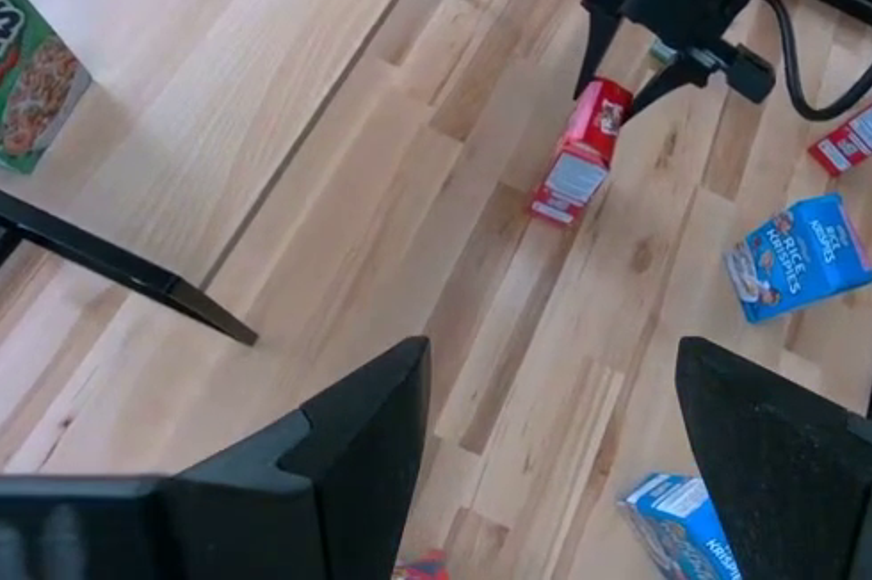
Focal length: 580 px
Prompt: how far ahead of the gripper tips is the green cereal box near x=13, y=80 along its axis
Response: 21 cm

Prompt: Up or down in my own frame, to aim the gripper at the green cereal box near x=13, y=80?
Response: Up

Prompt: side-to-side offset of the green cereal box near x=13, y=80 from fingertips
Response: Left by 27 cm

